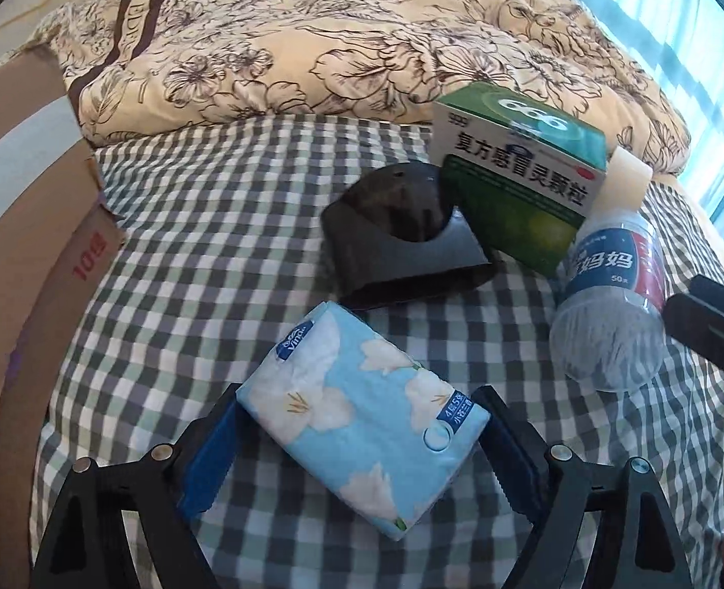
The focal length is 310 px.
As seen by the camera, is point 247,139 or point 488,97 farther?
point 247,139

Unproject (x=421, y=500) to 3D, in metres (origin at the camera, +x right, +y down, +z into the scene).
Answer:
(0.018, 0.060, 0.076)

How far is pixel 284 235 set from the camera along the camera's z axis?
172 mm

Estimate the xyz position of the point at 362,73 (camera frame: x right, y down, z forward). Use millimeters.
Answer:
(1, -196, 228)

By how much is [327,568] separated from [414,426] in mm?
61

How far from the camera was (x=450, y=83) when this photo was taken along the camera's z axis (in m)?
0.230

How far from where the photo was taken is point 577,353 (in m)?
0.111

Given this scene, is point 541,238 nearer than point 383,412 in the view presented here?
No

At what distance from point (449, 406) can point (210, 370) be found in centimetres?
9.7

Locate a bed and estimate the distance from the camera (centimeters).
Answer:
[230,200], 18.9 centimeters

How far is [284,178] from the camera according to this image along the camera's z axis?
20.2 centimetres

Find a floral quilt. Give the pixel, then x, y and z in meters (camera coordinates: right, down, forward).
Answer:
(322, 37), at (-0.036, -0.243, 0.220)

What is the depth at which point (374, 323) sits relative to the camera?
0.460 feet

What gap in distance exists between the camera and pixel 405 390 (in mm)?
95

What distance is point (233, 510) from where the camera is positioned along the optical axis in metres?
0.086

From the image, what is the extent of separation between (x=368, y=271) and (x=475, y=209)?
0.274 ft

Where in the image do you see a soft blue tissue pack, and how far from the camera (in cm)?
[363, 424], 8.9 cm

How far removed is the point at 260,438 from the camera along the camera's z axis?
106 mm

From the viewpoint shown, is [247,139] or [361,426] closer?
[361,426]

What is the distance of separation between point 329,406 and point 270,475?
39 millimetres
